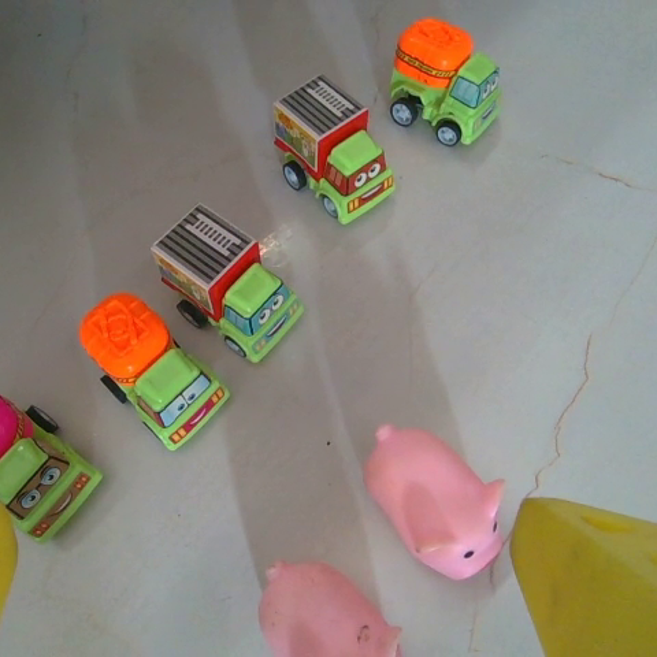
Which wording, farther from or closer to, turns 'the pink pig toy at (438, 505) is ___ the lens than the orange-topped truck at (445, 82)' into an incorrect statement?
farther from
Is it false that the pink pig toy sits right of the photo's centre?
no
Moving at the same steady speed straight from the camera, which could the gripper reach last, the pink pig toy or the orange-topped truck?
the orange-topped truck
